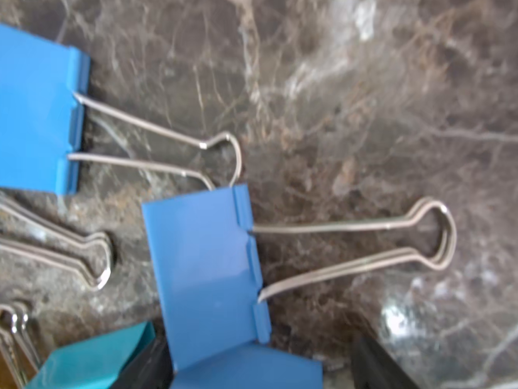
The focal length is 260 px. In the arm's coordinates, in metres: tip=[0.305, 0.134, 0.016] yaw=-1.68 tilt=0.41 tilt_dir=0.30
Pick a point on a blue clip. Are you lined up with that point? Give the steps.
Blue clip: pixel (247, 384)
Where the gripper would land: (259, 352)
Offset right in the image ~ -0.003 m
Offset up in the image ~ -0.003 m
Image right, in the arm's axes = (cos(yaw), sin(yaw)) = (cos(-1.68), sin(-1.68)) = (-0.109, -0.994)
Image up, in the arm's axes = (-sin(yaw), cos(yaw)) = (0.994, -0.109)
Move = offset right * image right + offset up * image up = -0.003 * (-0.109, -0.994) + (-0.003) * (0.994, -0.109) = (-0.003, 0.003) m
Target = tip + move = (0.305, 0.134) + (-0.003, 0.003) = (0.302, 0.137) m
Distance to move = sqrt((-0.003)**2 + 0.003**2) = 0.004 m
Lined up (within 0.02 m)? 0.004 < 0.02, so yes
